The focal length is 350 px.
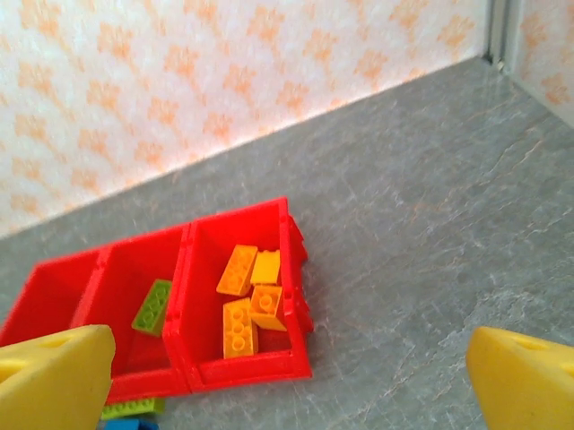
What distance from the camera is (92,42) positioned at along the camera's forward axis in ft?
1.67

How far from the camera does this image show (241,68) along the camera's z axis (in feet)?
1.86

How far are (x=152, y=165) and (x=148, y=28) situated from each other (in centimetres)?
24.7

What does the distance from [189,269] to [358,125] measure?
34.5cm

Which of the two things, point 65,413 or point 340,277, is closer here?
point 65,413

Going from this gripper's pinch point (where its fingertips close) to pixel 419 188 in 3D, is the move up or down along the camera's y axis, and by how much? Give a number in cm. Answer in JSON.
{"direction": "up", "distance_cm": 6.5}

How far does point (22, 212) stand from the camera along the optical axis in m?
0.70

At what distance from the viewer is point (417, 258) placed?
1.244 ft

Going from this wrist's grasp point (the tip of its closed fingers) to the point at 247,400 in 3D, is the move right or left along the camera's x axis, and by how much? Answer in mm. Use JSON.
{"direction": "left", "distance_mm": 43}

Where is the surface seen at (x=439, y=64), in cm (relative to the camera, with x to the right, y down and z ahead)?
(25.3, -25.0, 59.0)

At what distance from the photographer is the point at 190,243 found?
393 millimetres

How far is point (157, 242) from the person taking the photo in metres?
0.43

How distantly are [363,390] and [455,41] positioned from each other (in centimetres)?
56.0

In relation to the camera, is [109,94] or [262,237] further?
[109,94]

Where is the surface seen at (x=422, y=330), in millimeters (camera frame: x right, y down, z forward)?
(125, 112, 331)

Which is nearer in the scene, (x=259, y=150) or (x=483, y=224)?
(x=483, y=224)

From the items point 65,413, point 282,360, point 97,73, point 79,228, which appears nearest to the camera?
point 65,413

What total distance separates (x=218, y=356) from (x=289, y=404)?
0.304 ft

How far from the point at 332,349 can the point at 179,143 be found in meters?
0.47

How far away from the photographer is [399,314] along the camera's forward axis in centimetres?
34.7

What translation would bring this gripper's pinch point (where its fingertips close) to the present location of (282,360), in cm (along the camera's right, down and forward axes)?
(-0.8, 9.8, 22.0)

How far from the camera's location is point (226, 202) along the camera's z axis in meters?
0.54

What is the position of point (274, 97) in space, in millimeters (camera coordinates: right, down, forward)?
(-28, -200, 607)

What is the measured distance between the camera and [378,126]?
537 millimetres

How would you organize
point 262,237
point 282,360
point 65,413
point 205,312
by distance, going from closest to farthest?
point 65,413 → point 282,360 → point 205,312 → point 262,237

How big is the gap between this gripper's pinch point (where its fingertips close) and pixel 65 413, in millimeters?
53

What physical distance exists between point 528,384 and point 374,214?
1.212 ft
